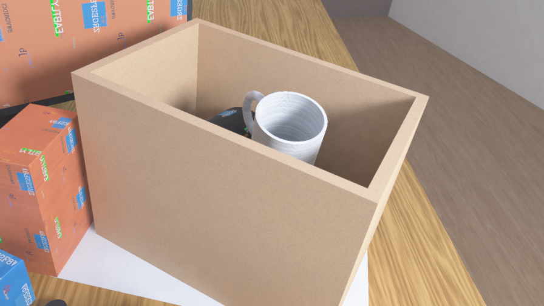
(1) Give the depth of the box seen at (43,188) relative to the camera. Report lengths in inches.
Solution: 16.4 inches
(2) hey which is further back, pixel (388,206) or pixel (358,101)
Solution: pixel (388,206)
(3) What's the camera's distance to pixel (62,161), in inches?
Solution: 17.5 inches
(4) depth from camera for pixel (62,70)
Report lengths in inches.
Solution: 21.7 inches
